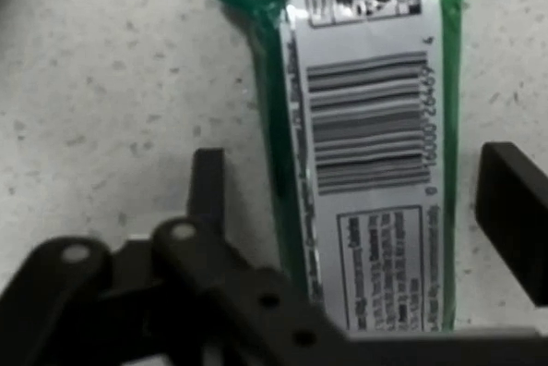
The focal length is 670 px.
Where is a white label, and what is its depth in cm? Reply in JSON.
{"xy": [362, 23], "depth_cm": 13.5}
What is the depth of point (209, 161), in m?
0.16
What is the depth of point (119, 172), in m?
0.17
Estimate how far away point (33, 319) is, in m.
0.10
